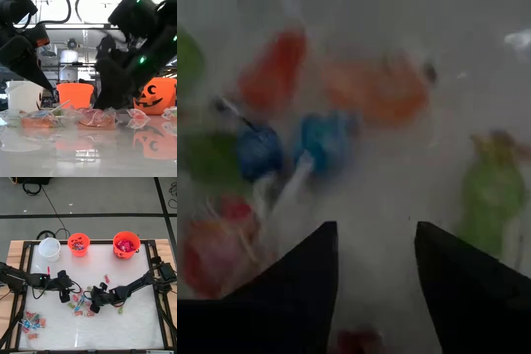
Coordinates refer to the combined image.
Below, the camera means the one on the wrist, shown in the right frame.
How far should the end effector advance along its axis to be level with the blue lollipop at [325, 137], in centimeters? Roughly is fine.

3 centimeters

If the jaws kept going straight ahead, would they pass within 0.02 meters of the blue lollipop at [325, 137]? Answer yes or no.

No

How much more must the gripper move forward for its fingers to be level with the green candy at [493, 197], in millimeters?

18 millimeters

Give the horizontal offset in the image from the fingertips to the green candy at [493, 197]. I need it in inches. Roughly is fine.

2 inches right

